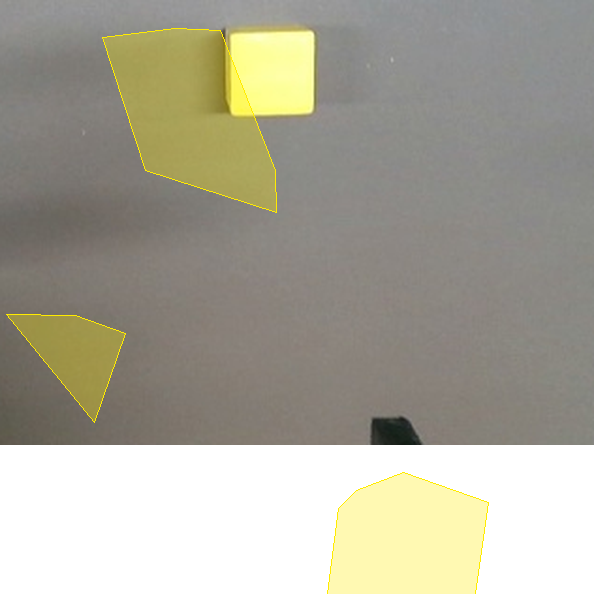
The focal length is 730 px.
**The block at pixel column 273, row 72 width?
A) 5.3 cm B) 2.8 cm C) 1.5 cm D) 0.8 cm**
A

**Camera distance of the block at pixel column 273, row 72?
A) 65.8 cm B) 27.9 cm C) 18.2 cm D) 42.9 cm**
D

